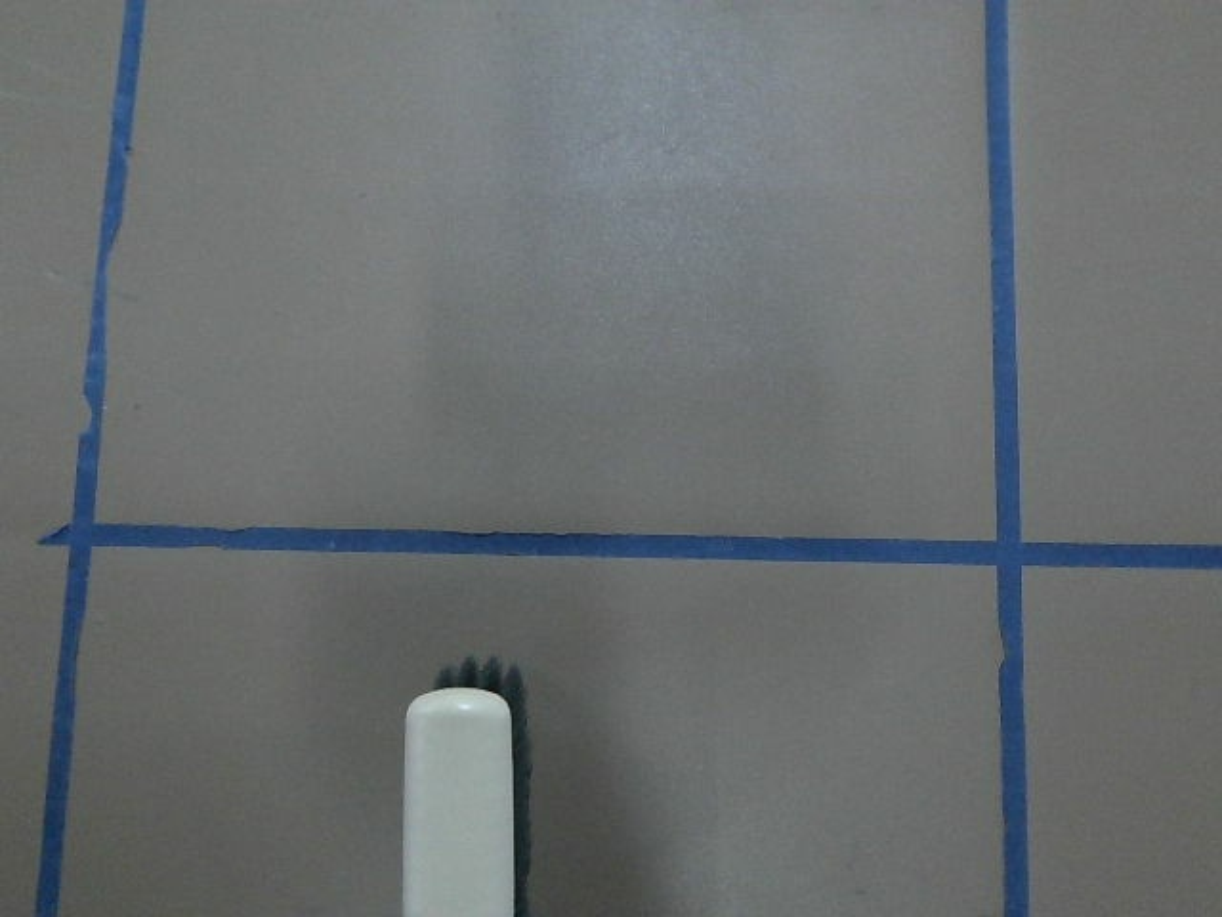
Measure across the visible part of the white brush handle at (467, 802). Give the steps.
Actual span ≈ 3.8 cm
Opposite edges: (405, 802), (512, 802)
Span in the image = 512 - 405 = 107 px
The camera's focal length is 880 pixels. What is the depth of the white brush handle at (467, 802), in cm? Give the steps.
Depth = focal length × actual span / span in the image = 880 × 3.8 / 107 = 31.3 cm
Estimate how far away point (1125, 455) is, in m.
0.373
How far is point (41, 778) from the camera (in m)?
0.377
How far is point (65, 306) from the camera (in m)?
0.400
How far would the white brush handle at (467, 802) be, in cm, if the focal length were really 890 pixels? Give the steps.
Depth = focal length × actual span / span in the image = 890 × 3.8 / 107 = 31.6 cm
